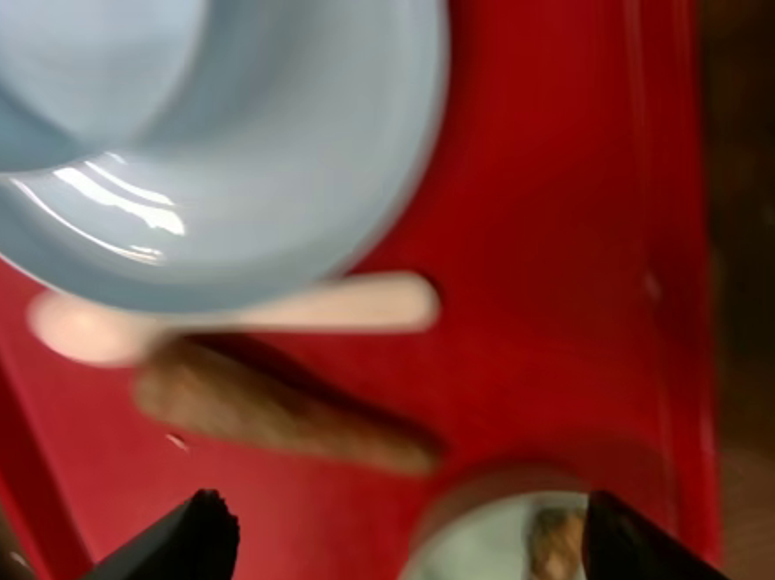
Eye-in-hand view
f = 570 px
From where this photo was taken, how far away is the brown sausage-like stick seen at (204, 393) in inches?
8.2 in
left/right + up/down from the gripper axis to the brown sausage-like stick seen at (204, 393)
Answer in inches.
left 2.9 in / down 1.7 in
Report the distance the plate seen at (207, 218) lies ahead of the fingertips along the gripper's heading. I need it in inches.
5.5 in
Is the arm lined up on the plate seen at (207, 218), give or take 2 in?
no
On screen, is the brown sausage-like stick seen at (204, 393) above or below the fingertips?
above
